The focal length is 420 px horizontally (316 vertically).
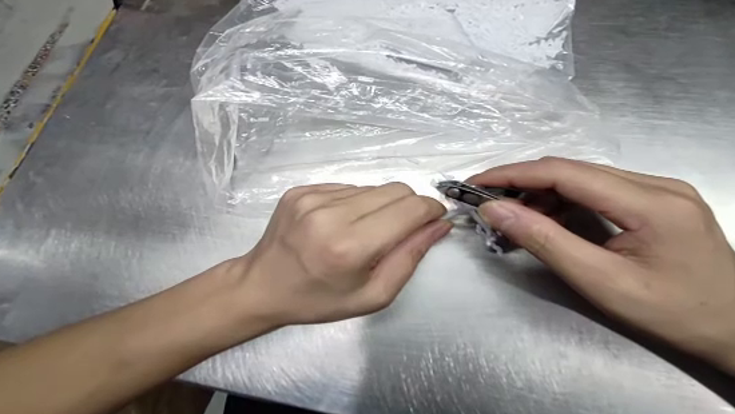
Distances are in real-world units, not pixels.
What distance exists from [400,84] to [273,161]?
13.1 centimetres

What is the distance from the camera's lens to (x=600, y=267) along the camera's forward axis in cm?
20.2

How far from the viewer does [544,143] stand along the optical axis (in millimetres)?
289

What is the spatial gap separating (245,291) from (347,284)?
64mm

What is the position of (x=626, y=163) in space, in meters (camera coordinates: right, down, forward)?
(0.176, -0.041, 0.295)

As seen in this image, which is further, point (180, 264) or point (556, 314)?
point (180, 264)

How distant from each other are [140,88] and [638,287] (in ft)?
1.31

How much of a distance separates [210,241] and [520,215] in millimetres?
220

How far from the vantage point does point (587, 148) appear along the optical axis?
0.28 metres

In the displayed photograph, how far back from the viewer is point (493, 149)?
0.969ft

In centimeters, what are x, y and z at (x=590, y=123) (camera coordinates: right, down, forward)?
(15.3, -7.6, 28.5)

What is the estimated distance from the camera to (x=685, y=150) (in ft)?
0.96

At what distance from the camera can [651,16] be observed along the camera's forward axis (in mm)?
307

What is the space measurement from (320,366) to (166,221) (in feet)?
0.55

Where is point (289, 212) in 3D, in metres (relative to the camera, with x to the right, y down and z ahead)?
(-0.046, 0.002, 0.248)

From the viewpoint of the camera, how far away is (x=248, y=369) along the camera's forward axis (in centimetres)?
30.2

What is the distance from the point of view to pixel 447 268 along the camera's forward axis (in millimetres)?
305

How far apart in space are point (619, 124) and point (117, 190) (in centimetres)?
39.1

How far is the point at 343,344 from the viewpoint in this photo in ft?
0.97
